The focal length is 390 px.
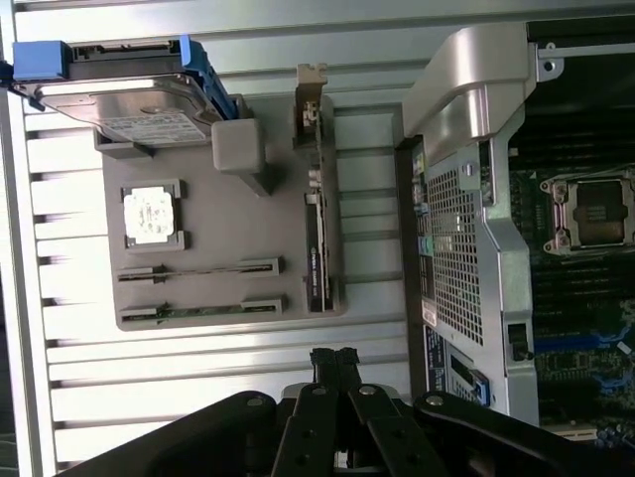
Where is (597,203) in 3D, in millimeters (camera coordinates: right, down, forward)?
(258, -37, 354)

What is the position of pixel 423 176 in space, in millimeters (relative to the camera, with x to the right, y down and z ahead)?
(90, -56, 329)

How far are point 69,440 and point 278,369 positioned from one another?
214 millimetres

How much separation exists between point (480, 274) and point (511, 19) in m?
0.29

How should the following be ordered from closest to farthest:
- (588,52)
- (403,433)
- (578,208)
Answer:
(403,433), (588,52), (578,208)

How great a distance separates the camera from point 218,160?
0.744ft

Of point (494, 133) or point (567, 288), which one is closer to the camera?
point (494, 133)

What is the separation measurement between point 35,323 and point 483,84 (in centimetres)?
42.4

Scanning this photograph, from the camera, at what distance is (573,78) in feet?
0.81

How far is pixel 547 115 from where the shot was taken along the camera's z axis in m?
0.35

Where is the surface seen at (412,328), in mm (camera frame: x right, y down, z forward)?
(88, 78, 358)

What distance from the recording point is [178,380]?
0.37 m

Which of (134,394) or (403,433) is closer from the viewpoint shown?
(403,433)

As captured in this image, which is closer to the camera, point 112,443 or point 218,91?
point 218,91

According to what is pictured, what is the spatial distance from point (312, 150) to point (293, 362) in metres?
0.20

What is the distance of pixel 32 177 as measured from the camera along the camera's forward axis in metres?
0.37

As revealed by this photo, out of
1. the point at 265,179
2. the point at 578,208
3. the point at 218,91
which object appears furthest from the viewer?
the point at 578,208

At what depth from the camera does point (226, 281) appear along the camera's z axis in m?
0.36

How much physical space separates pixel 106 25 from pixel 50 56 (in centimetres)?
19.9

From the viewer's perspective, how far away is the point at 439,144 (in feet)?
0.92

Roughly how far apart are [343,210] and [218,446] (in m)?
0.30

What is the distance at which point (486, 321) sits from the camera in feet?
0.74

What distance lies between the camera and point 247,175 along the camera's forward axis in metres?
0.25
